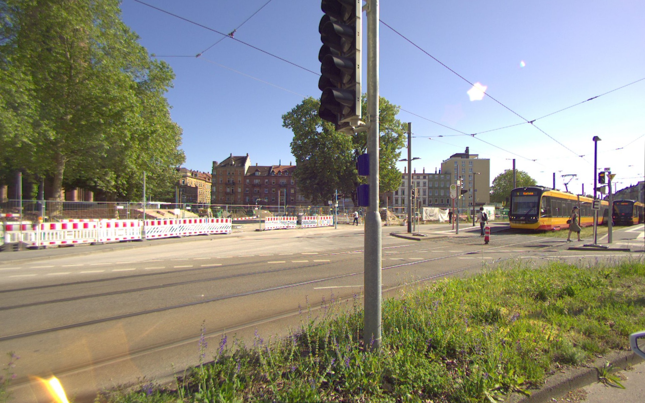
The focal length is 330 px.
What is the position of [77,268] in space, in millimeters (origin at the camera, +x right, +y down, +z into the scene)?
(-6171, 1552, 8233)

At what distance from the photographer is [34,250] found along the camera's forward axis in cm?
1179

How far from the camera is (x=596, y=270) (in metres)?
6.46

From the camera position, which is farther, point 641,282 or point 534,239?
point 534,239

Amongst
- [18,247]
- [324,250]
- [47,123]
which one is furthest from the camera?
[47,123]

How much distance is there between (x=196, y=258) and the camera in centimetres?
1012

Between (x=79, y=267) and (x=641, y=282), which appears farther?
(x=79, y=267)

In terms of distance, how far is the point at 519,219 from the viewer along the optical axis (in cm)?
2466

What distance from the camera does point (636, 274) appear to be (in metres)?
6.43

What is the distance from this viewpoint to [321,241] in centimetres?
1535

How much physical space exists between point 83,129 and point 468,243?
26.0 m

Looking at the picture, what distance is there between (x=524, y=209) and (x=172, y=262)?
24830mm

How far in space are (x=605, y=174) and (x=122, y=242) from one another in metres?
23.7

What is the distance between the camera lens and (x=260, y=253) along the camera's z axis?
35.9ft

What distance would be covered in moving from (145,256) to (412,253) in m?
8.71

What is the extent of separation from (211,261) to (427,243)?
9464mm

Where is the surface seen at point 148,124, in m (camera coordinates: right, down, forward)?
(-15.91, -6.91, 29.91)

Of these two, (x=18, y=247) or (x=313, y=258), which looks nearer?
(x=313, y=258)

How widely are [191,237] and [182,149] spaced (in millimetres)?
25443

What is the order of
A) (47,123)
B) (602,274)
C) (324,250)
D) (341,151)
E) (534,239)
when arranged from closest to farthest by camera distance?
1. (602,274)
2. (324,250)
3. (534,239)
4. (47,123)
5. (341,151)

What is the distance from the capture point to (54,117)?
2352 cm

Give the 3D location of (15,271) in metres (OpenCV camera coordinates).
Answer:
(-7.38, 1.55, 7.90)

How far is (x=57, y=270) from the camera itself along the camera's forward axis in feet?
26.2
